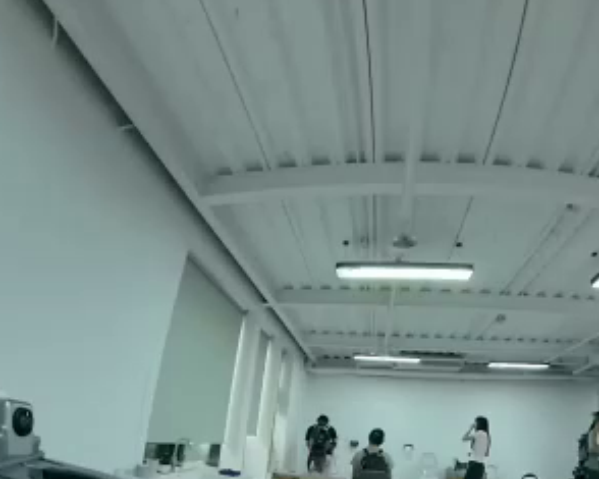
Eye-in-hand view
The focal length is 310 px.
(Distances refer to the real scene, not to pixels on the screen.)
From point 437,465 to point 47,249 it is 579 centimeters.
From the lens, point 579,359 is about 402 centimeters away.
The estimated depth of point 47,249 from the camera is 127 centimeters.
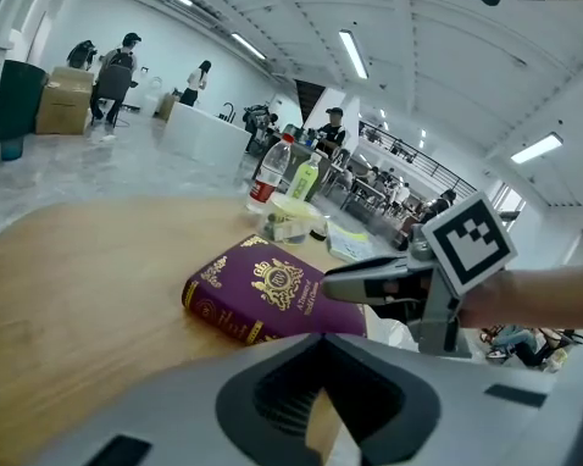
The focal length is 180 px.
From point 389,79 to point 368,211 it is 285 centimeters.
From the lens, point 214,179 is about 197 centimeters away.
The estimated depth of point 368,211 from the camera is 406 centimeters.
